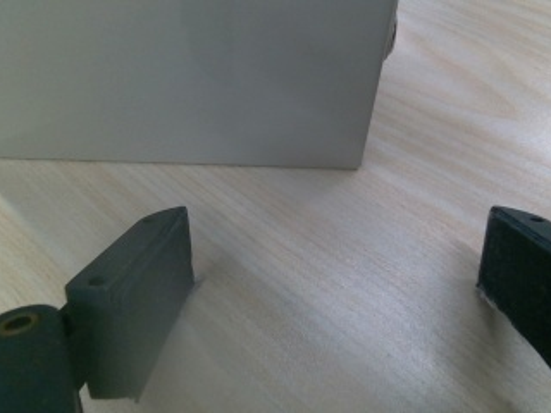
Q: distance between the grey plate at pixel [162, 78] and the surface at [412, 293]?
From the grey plate at pixel [162, 78] to the surface at [412, 293] it is 0.095 m.
What's the depth to the grey plate at pixel [162, 78]?
In this image, the depth of the grey plate at pixel [162, 78] is roughly 0.112 m.
From the camera, how far is the surface at [515, 277]?
From the viewpoint of this photo, the surface at [515, 277] is 0.076 m away.
Depth estimate for the surface at [412, 293], please.
The scene depth at the surface at [412, 293] is 0.104 m.
